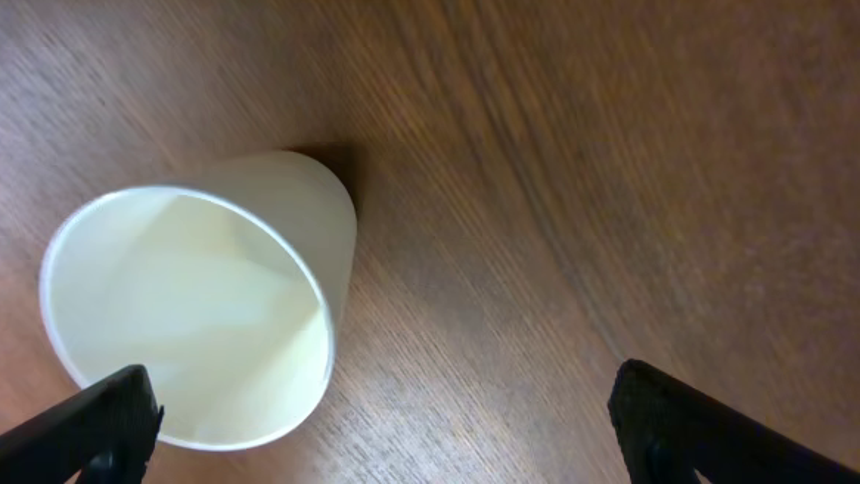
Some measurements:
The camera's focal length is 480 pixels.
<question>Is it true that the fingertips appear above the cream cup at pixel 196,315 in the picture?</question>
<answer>No.</answer>
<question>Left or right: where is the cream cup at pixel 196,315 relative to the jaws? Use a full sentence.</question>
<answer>To bring the tool in line with the cream cup at pixel 196,315, nudge it left.</answer>
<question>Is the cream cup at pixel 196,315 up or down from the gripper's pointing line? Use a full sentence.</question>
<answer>In the tool frame, the vertical direction toward the cream cup at pixel 196,315 is down.</answer>
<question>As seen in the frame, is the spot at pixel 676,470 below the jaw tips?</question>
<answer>Yes.</answer>
